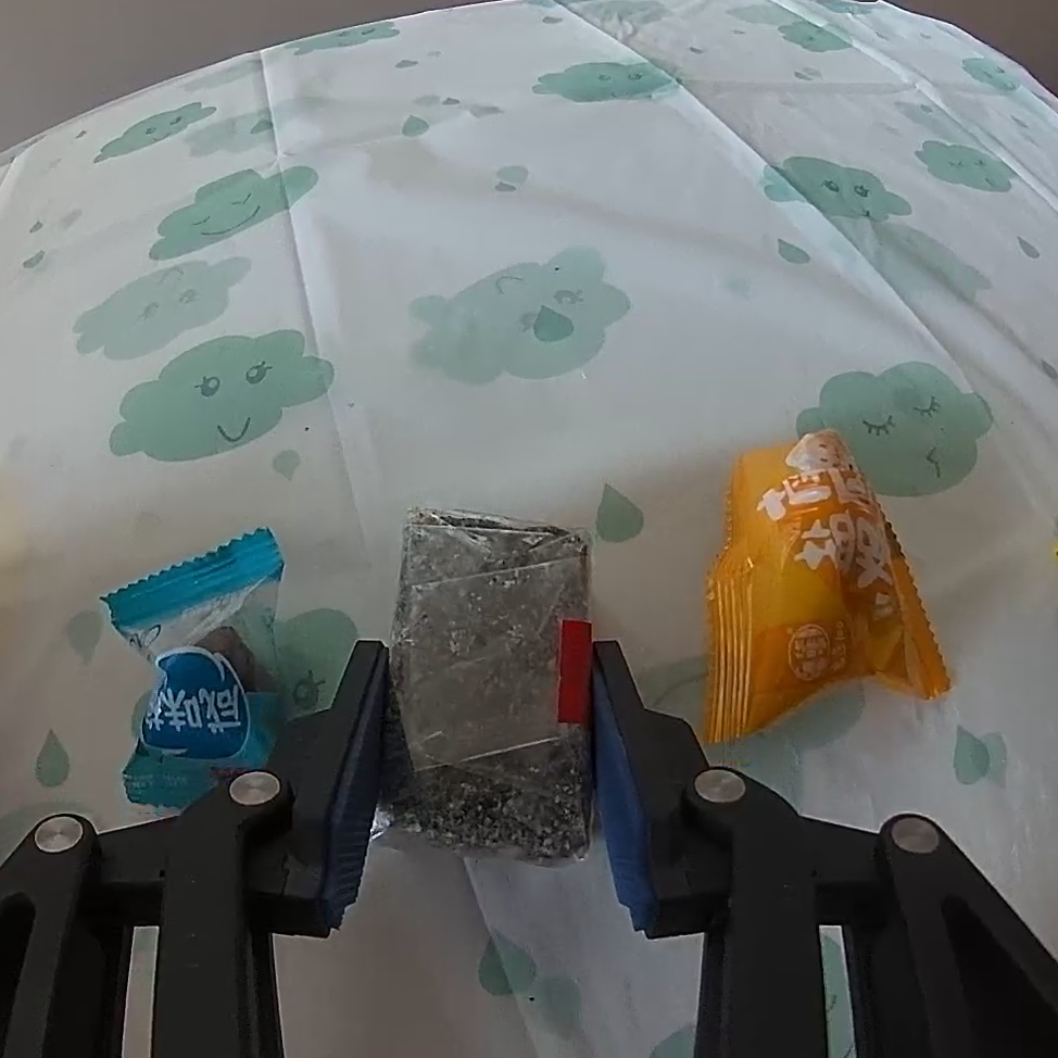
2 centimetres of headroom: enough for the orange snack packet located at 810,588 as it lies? no
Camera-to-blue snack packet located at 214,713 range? ~11.1 centimetres
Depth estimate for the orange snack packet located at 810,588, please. ~10.4 centimetres
